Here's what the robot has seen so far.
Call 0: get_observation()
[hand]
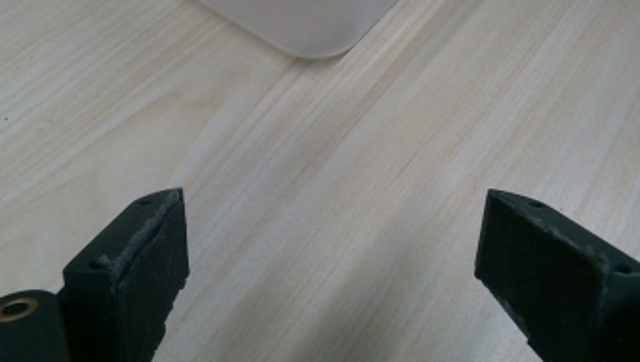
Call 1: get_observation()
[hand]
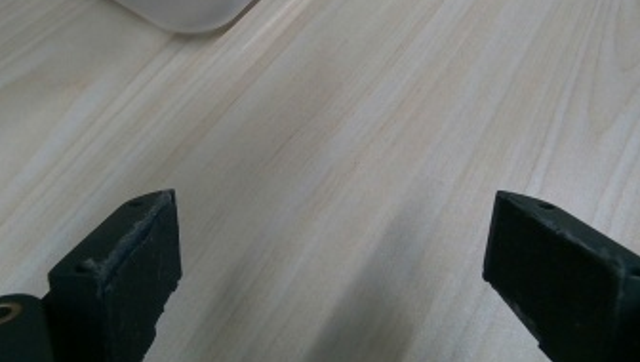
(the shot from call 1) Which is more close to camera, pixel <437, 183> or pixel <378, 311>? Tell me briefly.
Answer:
The closer one is pixel <378, 311>.
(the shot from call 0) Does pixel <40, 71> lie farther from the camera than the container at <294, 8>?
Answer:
yes
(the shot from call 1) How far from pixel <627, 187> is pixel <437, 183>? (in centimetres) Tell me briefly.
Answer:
Best guess: 7.1 cm.
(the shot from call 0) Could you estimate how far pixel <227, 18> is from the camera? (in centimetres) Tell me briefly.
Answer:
I'd say 17.7 cm.
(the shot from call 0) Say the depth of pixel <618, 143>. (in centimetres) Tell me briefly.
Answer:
I'd say 16.4 cm.
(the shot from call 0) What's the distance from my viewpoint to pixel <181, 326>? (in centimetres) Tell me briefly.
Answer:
That's 12.6 cm.
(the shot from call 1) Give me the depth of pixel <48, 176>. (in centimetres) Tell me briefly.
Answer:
Close to 13.1 cm.
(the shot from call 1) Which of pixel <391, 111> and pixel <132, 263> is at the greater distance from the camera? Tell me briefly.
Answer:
I think pixel <391, 111>.
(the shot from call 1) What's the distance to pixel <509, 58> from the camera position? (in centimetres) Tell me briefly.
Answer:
The camera is 17.7 cm from pixel <509, 58>.
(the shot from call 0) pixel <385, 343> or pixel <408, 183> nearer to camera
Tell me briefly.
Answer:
Pixel <385, 343> is in front.
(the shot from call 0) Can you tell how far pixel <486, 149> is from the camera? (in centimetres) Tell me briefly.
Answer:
Roughly 16.0 cm.
